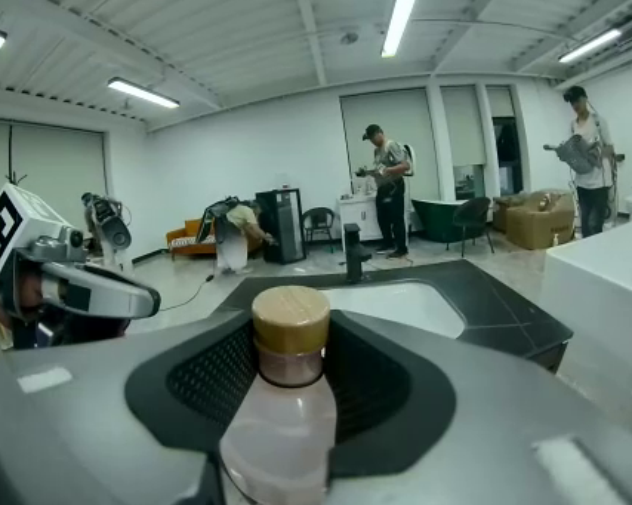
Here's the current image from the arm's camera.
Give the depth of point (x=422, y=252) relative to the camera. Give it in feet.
9.6 ft from the camera.
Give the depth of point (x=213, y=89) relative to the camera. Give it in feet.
9.0 ft from the camera.
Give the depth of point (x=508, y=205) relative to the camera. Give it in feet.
8.9 ft from the camera.
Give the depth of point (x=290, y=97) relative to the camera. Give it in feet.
10.4 ft from the camera.
